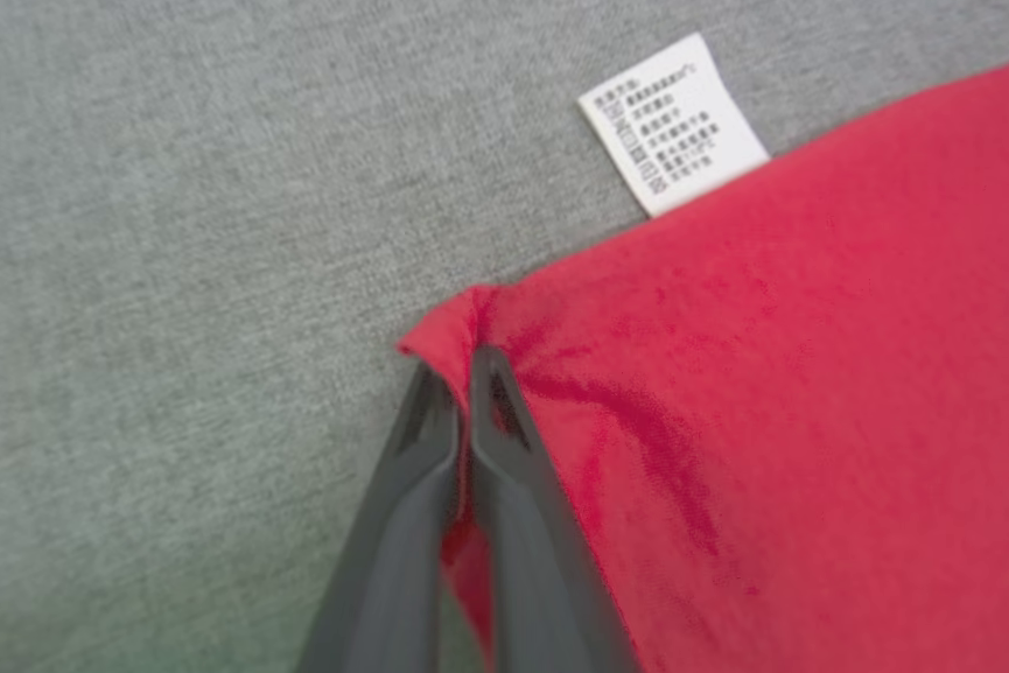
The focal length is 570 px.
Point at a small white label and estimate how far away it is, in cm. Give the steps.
Location: (663, 114)
Edges: (637, 65), (707, 190)
Apparent span = sqrt((707 - 637)**2 + (190 - 65)**2) = 143 px
True span ~ 2.6 cm
Depth = focal length * true span / apparent span = 570 * 2.6 / 143 = 10.4 cm
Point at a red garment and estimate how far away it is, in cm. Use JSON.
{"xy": [870, 374], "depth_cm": 10.0}
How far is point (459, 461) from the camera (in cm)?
8.0
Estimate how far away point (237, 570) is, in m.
0.087
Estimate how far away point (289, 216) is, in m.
0.095
